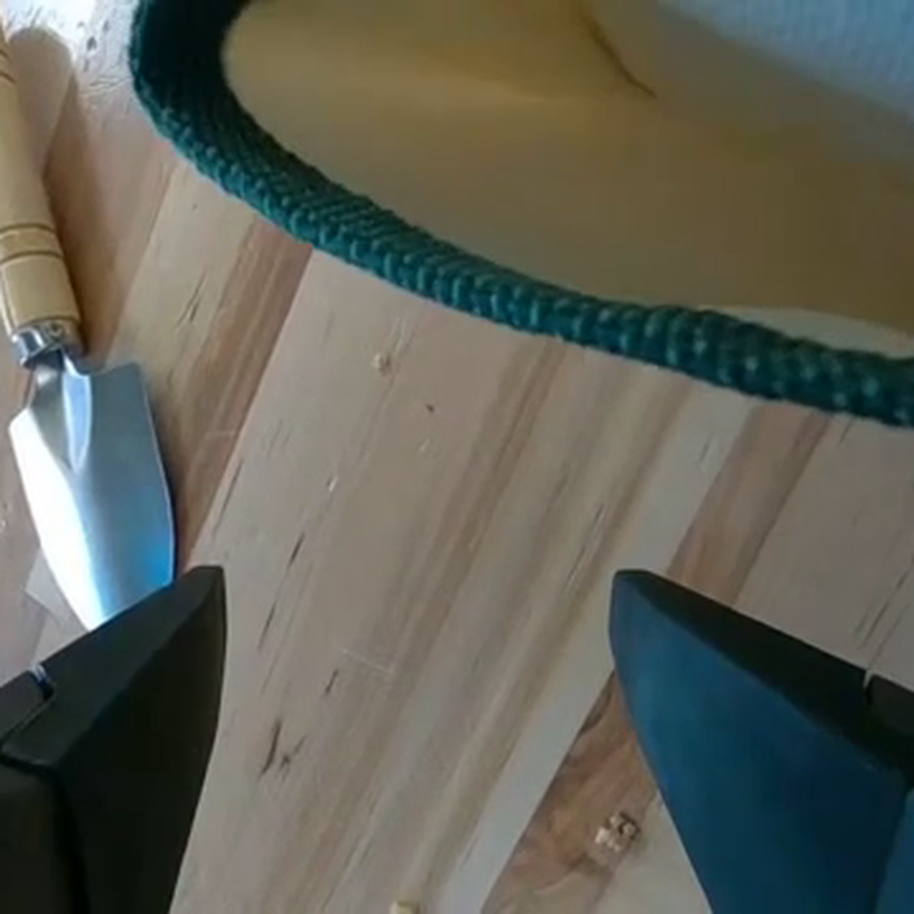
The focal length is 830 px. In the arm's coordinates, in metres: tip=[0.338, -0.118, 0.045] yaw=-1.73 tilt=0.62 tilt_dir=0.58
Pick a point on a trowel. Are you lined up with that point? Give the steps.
Trowel: at (41, 331)
Where the gripper would land if lowered straight down: (498, 590)
Offset right in the image ≈ -0.106 m
Offset up in the image ≈ 0.058 m
Image right, in the arm's axes = (cos(yaw), sin(yaw)) = (cos(-1.73), sin(-1.73)) = (-0.159, -0.987)
Image up, in the arm's axes = (-sin(yaw), cos(yaw)) = (0.987, -0.159)
Move = offset right × image right + offset up × image up = -0.106 × (-0.159, -0.987) + 0.058 × (0.987, -0.159) = (0.074, 0.095) m
Target = tip + move = (0.338, -0.118) + (0.074, 0.095) = (0.412, -0.023) m
Length of the move = √(0.074² + 0.095²) = 0.120 m
Lined up (within 0.02 m)? 0.120 ≥ 0.02, so no
